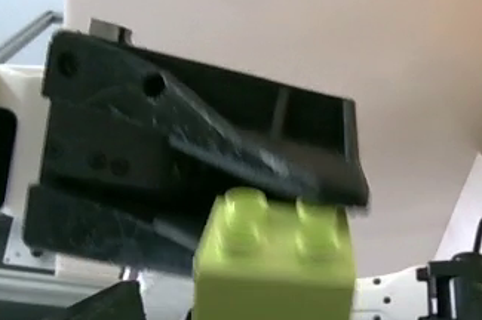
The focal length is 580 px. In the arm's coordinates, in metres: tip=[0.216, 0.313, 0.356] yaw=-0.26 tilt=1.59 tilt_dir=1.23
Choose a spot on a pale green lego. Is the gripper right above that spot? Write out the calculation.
Pale green lego: at (275, 265)
Spot straight below the gripper: right of the picture
Error right in the picture ≈ 0.031 m (measured in the arm's xy plane; from this camera angle, the point appears left of the landing spot)
Error up in the picture ≈ -0.019 m
Picture right, in the arm's axes = (cos(yaw), sin(yaw)) = (cos(-0.26), sin(-0.26)) = (0.966, -0.257)
Picture up, in the arm's axes = (-sin(yaw), cos(yaw)) = (0.257, 0.966)
Move = error right × picture right + error up × picture up = 0.031 × (0.966, -0.257) + (-0.019) × (0.257, 0.966) = (0.025, -0.026) m
Target = tip + move = (0.216, 0.313) + (0.025, -0.026) = (0.241, 0.287) m
Distance to move = √(0.025² + (-0.026)²) = 0.036 m
Lined up (within 0.02 m)? 0.036 ≥ 0.02, so no
